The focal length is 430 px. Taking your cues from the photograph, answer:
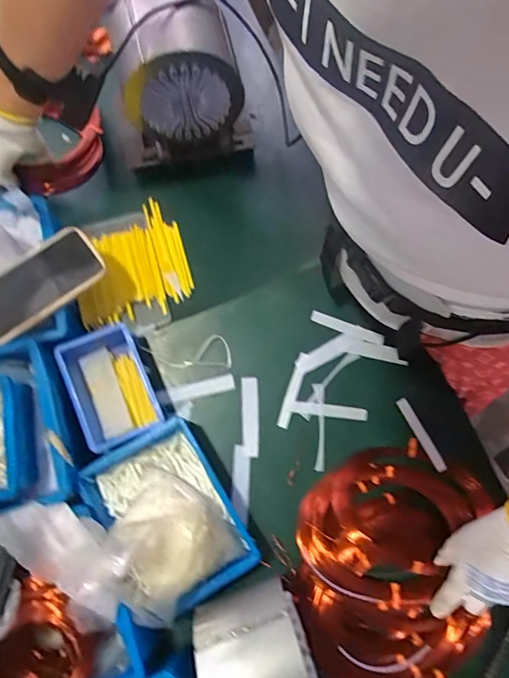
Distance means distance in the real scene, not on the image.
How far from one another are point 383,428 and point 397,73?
473mm

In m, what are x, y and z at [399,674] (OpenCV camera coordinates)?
(0.178, 0.413, 0.492)

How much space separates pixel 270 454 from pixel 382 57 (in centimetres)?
48.0

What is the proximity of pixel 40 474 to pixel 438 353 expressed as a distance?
0.524 metres

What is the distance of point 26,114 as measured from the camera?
54.2 cm

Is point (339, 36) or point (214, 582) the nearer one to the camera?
point (339, 36)

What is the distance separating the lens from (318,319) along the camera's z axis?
0.627 metres

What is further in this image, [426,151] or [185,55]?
[185,55]

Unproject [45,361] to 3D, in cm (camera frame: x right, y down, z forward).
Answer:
(-25.6, 2.9, 54.7)

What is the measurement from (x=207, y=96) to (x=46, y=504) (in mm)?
544

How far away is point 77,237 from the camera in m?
0.572

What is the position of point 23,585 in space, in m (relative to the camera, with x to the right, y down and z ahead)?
(-0.253, 0.273, 0.477)

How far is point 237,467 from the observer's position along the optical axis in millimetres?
585

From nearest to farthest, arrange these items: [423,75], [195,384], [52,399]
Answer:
[423,75], [52,399], [195,384]

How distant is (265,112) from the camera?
73.4cm

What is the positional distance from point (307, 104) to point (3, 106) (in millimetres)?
420

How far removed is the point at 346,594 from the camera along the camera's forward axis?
1.680 ft

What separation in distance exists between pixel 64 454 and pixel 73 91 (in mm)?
418

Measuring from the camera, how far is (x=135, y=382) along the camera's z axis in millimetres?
604

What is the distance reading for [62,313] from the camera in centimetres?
56.5

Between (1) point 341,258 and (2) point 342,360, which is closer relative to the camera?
(1) point 341,258

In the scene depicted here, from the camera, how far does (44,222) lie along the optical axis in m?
0.588

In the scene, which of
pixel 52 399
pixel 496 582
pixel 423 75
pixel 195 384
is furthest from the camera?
pixel 195 384
